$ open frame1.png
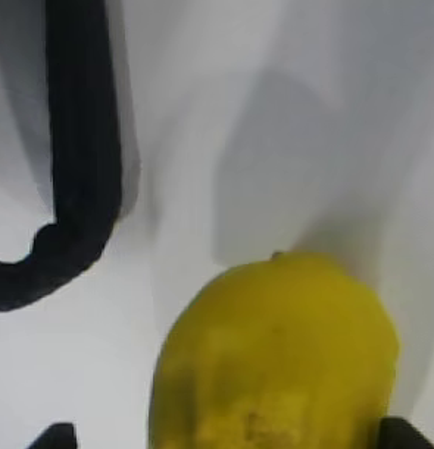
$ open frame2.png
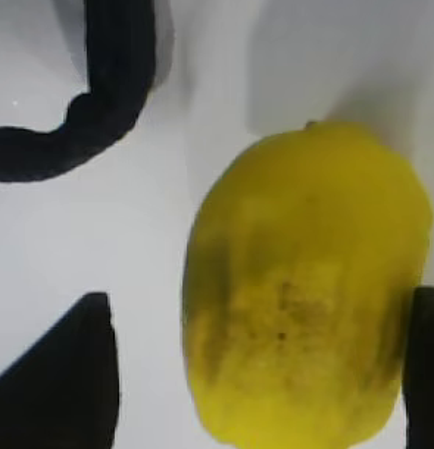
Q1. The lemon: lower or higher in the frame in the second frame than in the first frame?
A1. Higher

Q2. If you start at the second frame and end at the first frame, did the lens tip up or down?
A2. Up

